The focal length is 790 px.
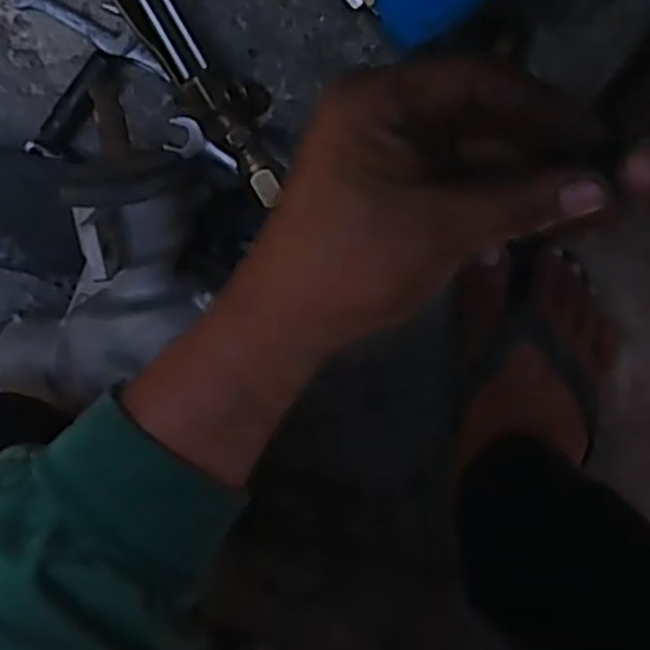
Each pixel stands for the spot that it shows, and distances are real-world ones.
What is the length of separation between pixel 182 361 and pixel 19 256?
0.974 ft

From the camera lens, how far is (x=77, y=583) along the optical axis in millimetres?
272

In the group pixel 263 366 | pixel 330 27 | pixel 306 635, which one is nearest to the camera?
pixel 263 366

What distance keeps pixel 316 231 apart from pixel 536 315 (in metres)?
0.29

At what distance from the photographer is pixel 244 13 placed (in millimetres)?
476

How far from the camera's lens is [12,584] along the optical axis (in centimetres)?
26.4

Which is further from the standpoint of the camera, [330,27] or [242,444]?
[330,27]

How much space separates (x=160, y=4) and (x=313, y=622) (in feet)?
1.46

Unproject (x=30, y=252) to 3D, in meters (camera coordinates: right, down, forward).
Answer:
(-0.197, -0.049, 0.517)

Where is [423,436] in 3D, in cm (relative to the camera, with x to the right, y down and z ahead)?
(6.9, 7.6, 57.6)

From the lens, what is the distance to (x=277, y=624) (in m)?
0.60

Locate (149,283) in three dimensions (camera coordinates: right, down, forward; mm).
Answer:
(-97, -24, 431)

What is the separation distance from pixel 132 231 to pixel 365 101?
19.6 cm

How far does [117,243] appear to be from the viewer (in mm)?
392

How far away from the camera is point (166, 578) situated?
286 millimetres

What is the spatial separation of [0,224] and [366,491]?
0.32 m

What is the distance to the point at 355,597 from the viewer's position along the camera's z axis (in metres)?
0.61

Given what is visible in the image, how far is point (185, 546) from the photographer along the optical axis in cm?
29.1

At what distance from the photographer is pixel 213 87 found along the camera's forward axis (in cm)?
45.8

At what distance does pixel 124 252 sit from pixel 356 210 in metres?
0.18

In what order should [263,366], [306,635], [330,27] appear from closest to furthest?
[263,366], [330,27], [306,635]

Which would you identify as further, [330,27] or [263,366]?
[330,27]

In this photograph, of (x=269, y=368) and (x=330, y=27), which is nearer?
(x=269, y=368)
